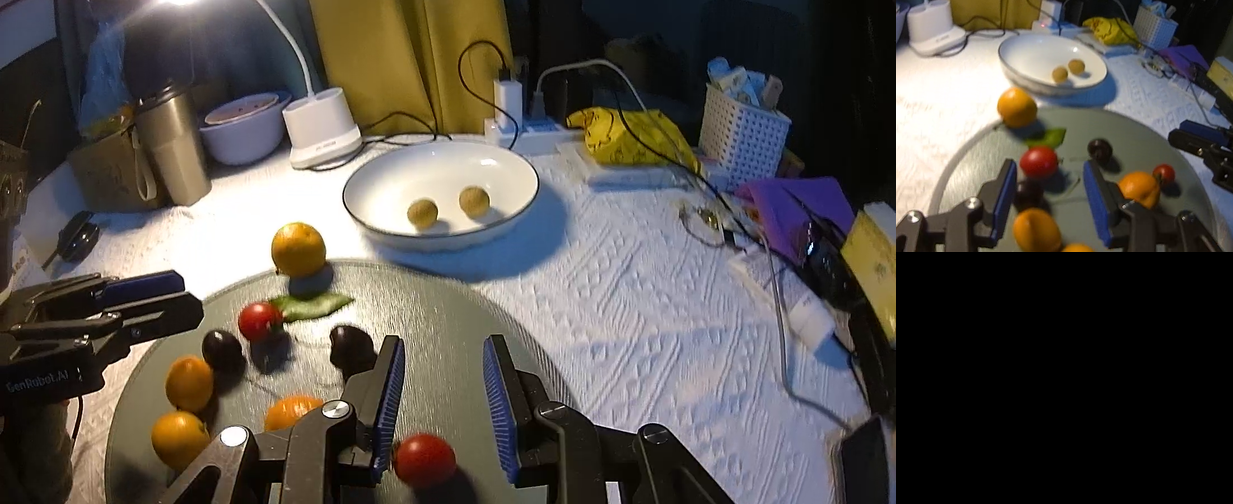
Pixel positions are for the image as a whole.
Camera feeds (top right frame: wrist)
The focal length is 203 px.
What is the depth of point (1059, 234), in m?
0.13
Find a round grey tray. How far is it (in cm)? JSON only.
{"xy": [1133, 133], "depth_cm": 25.7}
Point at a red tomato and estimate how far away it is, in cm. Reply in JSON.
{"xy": [1039, 161], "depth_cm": 17.0}
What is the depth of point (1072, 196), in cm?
17.7
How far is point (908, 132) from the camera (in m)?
0.18
